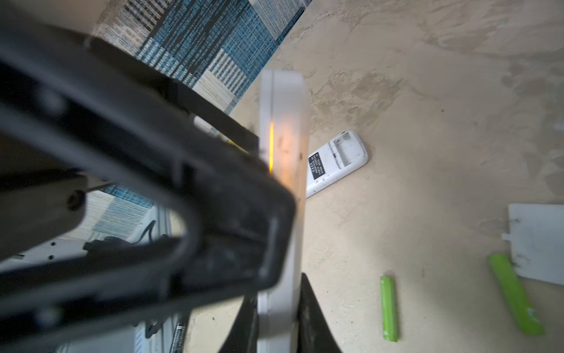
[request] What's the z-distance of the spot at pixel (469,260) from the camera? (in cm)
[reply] About 15 centimetres from the camera.
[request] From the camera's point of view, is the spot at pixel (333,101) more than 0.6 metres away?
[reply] no
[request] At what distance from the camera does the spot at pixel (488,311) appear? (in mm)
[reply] Roughly 137 millimetres from the viewpoint.
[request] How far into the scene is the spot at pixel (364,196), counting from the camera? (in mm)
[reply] 226 millimetres.
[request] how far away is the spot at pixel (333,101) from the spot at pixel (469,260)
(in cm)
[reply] Roughly 25 centimetres in a straight line.
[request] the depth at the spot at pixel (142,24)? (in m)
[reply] About 0.48 metres from the camera.
